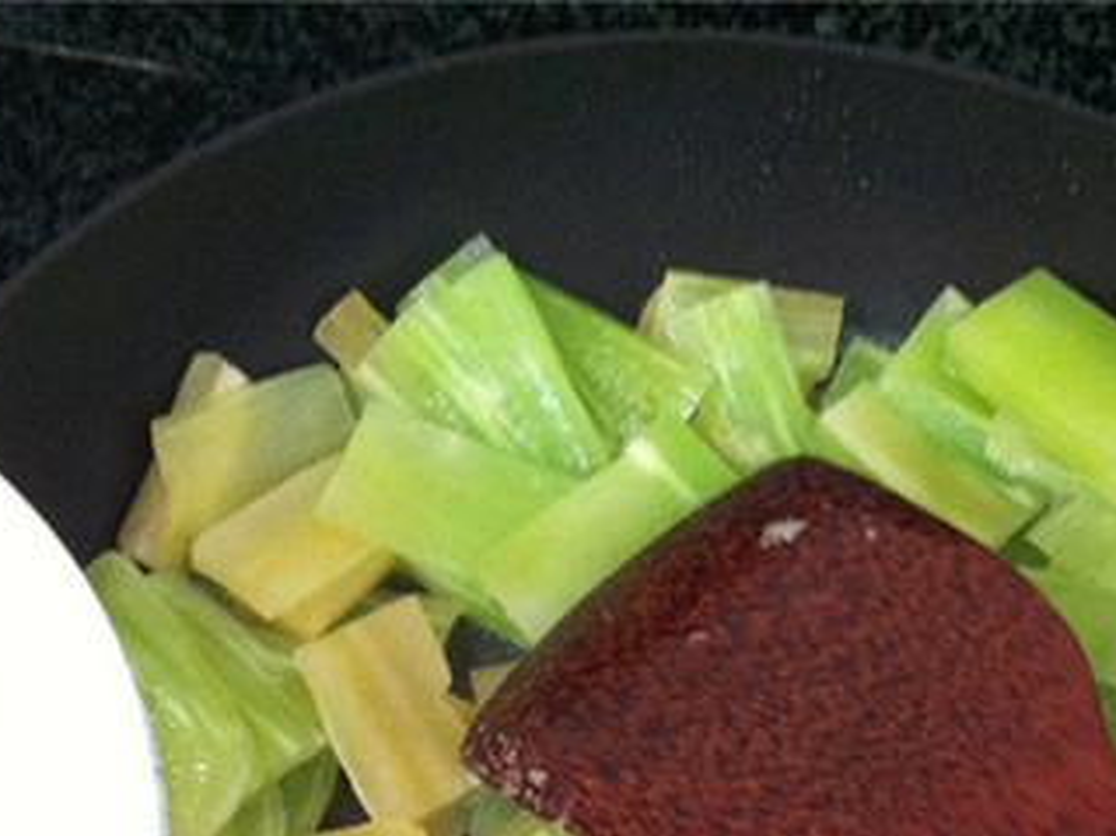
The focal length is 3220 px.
What's the depth of the spatula head in this frame? Answer: 0.530 metres
camera to the wooden spatula distance pls Answer: 0.520 metres
How far from the camera would you say the green vegetable piece at [208, 694] is? Answer: 0.546 metres
Find the depth of the pale yellow vegetable piece at [390, 711]. Answer: 0.553 metres
From the viewpoint of this shot, is the surface at [190, 540] under 0.3 metres away? Answer: no
